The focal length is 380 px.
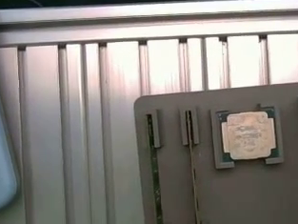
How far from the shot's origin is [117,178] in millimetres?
373

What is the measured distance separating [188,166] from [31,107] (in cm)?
16.5

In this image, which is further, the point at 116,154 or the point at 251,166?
the point at 116,154

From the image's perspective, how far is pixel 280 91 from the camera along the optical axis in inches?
13.87

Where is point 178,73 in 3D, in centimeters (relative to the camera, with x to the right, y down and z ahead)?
(3.0, -3.7, 37.3)

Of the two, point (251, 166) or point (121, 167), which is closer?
point (251, 166)

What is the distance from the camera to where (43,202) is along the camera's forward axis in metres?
0.381

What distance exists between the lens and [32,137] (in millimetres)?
386

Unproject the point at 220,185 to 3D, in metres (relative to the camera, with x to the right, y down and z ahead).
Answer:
(0.069, 0.071, 0.353)

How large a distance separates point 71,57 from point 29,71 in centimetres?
4.4

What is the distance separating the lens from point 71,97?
15.14 inches

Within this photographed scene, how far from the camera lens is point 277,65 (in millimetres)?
360

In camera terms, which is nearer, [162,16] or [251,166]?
[251,166]

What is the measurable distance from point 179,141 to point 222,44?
0.107m

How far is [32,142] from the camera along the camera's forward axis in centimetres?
38.6

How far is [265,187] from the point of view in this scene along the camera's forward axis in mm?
348

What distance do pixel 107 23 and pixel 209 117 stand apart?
13.8cm
